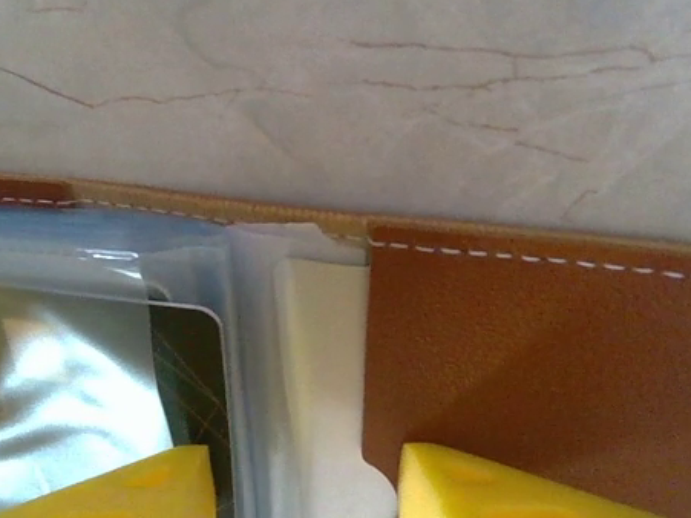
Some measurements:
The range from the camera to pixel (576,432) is 85 mm.
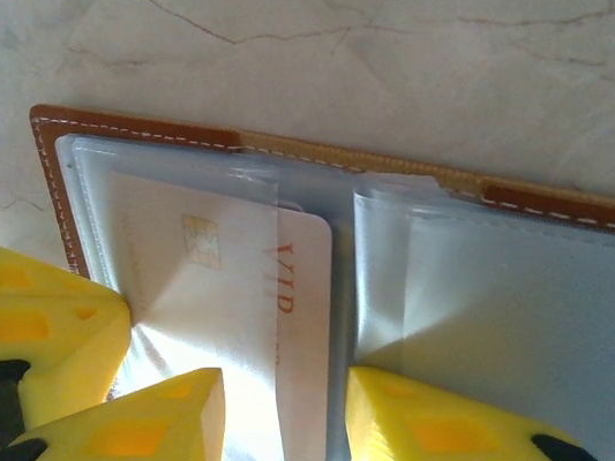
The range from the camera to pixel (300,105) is 76 mm.
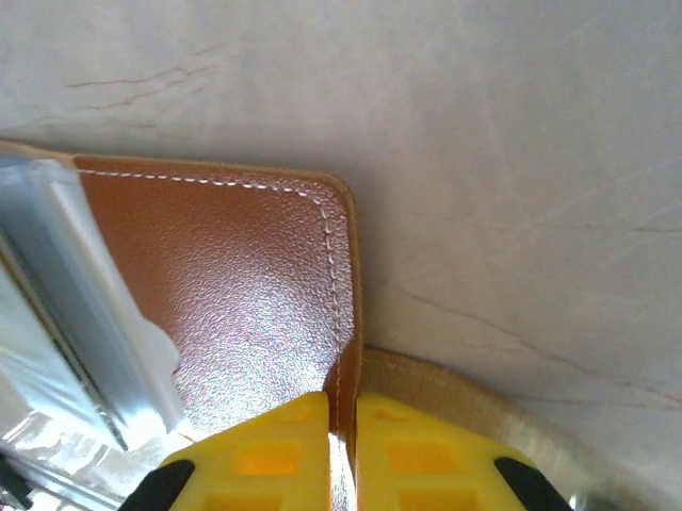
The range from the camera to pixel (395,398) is 91 mm.
